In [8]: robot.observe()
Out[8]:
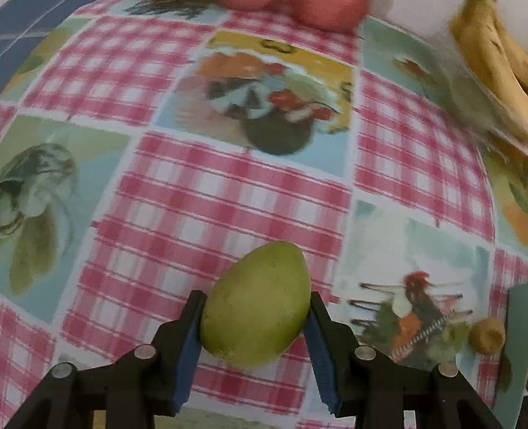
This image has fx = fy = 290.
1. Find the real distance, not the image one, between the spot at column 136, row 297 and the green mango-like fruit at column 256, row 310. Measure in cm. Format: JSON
{"answer_cm": 6.5}
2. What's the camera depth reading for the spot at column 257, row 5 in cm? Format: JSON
{"answer_cm": 21.3}
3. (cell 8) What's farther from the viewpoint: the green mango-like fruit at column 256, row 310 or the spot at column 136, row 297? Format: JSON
{"answer": "spot at column 136, row 297"}
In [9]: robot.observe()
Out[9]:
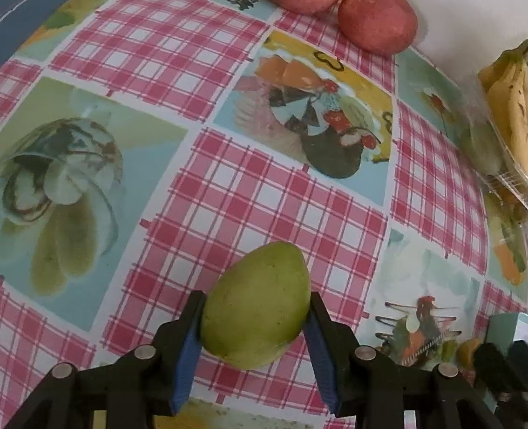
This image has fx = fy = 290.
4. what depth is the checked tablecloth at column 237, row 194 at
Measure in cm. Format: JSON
{"answer_cm": 14.5}
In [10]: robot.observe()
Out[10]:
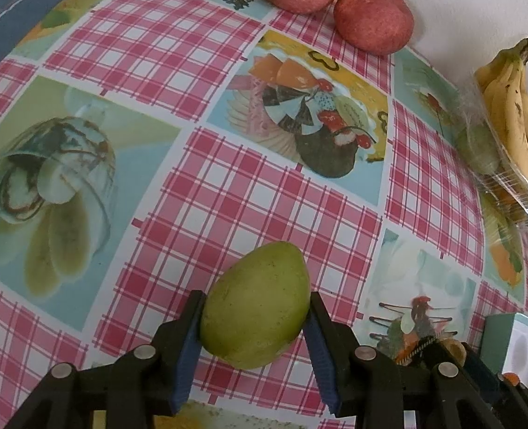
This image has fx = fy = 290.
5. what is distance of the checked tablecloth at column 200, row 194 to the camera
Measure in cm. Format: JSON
{"answer_cm": 13.9}
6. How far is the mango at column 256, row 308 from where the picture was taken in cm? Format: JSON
{"answer_cm": 9.2}
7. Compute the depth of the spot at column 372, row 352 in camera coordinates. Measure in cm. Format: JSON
{"answer_cm": 7.3}
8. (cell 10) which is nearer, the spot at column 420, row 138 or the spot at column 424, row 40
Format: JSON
{"answer": "spot at column 420, row 138"}
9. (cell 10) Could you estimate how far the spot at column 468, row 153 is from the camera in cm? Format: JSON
{"answer_cm": 21.4}
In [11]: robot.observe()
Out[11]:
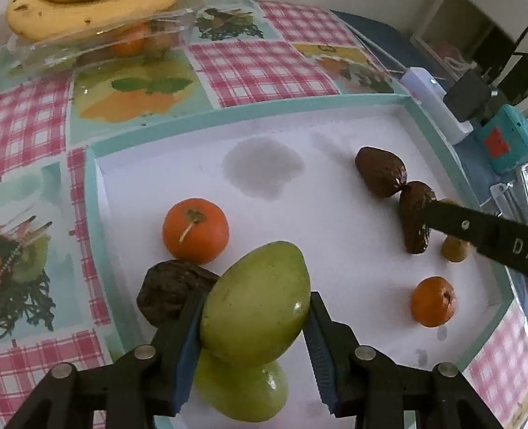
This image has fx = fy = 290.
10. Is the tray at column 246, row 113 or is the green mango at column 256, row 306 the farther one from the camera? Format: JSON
{"answer": "tray"}
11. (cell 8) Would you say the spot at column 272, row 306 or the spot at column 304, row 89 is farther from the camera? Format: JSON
{"answer": "spot at column 304, row 89"}
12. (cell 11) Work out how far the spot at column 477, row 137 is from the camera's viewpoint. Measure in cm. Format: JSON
{"answer_cm": 33.8}
